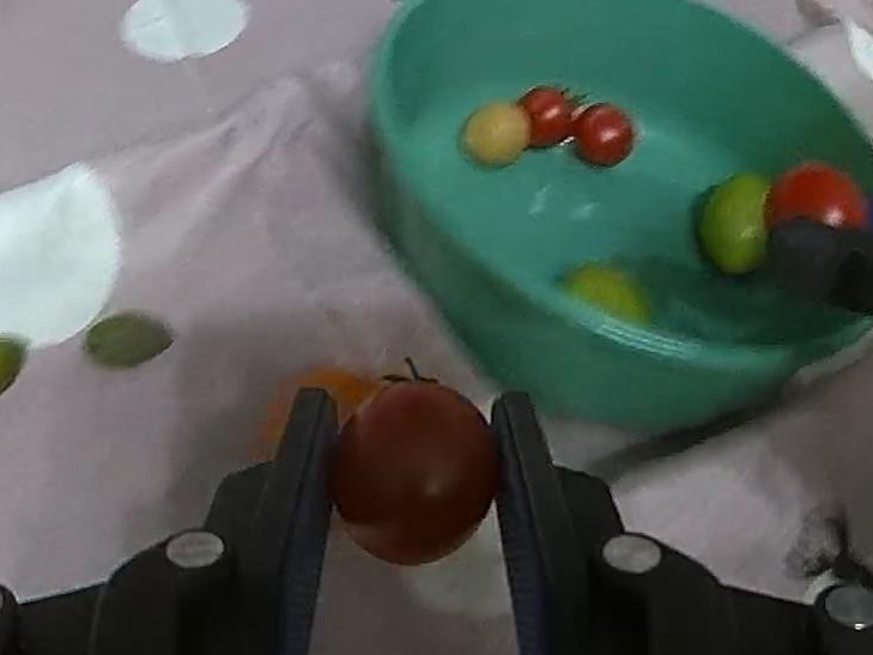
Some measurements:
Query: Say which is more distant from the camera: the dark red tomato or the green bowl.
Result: the green bowl
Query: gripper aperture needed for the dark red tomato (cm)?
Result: approximately 2.8 centimeters
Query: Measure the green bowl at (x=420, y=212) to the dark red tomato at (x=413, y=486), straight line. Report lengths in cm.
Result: approximately 10.9 centimeters
